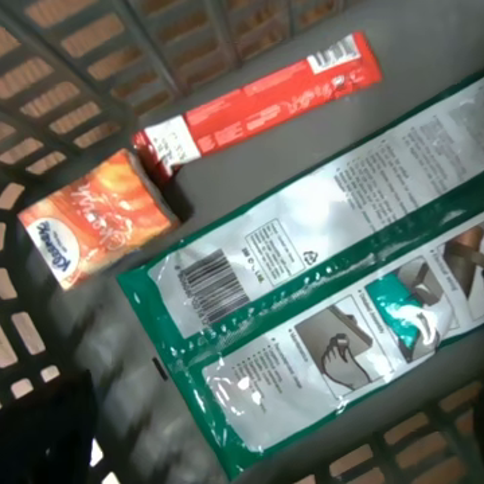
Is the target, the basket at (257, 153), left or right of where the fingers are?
left
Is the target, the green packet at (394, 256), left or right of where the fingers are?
right
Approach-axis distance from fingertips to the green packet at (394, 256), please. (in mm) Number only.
156
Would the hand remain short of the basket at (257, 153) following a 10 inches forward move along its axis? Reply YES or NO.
NO
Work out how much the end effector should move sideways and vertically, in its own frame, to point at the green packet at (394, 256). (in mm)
right: 63, down: 48
